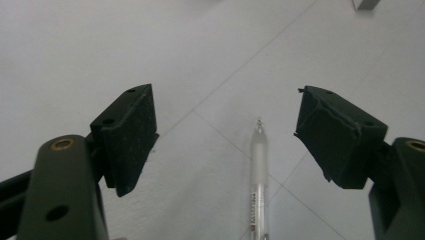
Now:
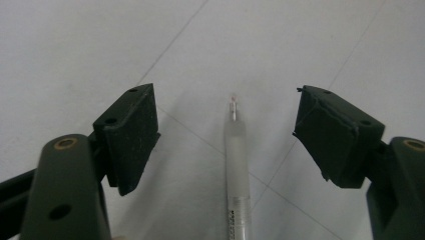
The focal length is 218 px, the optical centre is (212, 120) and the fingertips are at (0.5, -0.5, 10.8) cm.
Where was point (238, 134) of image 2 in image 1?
[261, 142]
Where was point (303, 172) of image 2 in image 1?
[314, 176]
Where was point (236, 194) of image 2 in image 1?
[257, 184]
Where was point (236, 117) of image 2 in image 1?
[261, 131]
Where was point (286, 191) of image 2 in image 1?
[297, 191]
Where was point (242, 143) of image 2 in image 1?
[263, 148]
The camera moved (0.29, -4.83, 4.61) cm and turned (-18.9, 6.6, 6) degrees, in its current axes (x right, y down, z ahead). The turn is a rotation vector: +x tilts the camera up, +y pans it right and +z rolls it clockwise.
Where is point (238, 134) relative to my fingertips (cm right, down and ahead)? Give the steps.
Match in image 1: (261, 142)
Lens distortion: small
Corrected for the turn = (261, 142) rotated by (18.9, -6.6, -6) degrees = (234, 65)
Shift in y = 65 − 134 = -69 px
Pixels from centre = 65 − 120 = -55 px
Depth = (focal length × move down − pixels from centre × move ahead) / shift = (218 × (-4.83) − (-55) × 4.61) / (-69) = (-1052.94 − (-253.55)) / (-69) = -799.39 / (-69) = 11.6 cm
Right of the camera = (x − centre x) × depth / focal length = (238 − 212) × 11.6 / 218 = 1.4 cm
Down from the camera = (y − centre y) × depth / focal length = (134 − 120) × 11.6 / 218 = 0.7 cm
Offset = (right, down, depth) − fingertips = (1.4, 0.7, 11.6) − (0.5, -0.5, 10.8) = (0.9, 1.2, 0.8) cm
Between the fingers? maybe
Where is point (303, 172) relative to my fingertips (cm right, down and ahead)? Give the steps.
Match in image 1: (314, 176)
Lens distortion: small
Corrected for the turn = (314, 176) rotated by (18.9, -6.6, -6) degrees = (284, 93)
Shift in y = 93 − 172 = -79 px
Pixels from centre = 93 − 120 = -27 px
Depth = (focal length × move down − pixels from centre × move ahead) / shift = (218 × (-4.83) − (-27) × 4.61) / (-79) = (-1052.94 − (-124.47)) / (-79) = -928.47 / (-79) = 11.8 cm
Right of the camera = (x − centre x) × depth / focal length = (303 − 212) × 11.8 / 218 = 4.9 cm
Down from the camera = (y − centre y) × depth / focal length = (172 − 120) × 11.8 / 218 = 2.8 cm
Offset = (right, down, depth) − fingertips = (4.9, 2.8, 11.8) − (0.5, -0.5, 10.8) = (4.4, 3.3, 1.0) cm
Between the fingers? no
